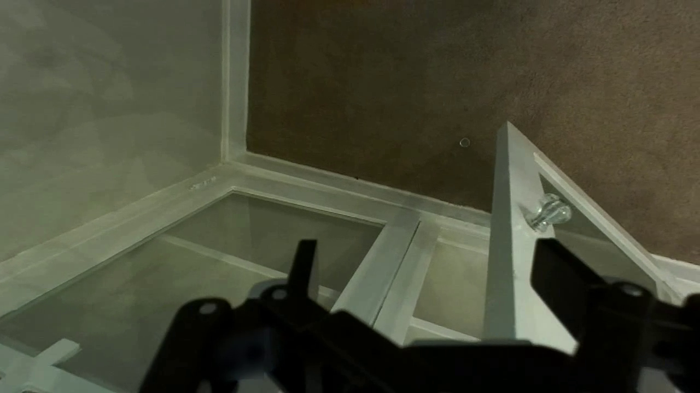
Q: How far is it from the spot at <119, 305> over to the spot at <44, 141>, in cm?
A: 26.4 cm.
Q: checking depth order, the spot at <44, 141> or the spot at <496, 72> nearer the camera?
A: The spot at <44, 141>.
Q: how far away is the spot at <4, 22> from the camera in this shot
I need it in cm.
A: 50.1 cm.
Q: Let me know the depth of the spot at <326, 33>. I need it in cm.
A: 89.5 cm.
Q: For the spot at <119, 305> and the spot at <267, 103>, whose distance to the camera is larger?
A: The spot at <267, 103>.
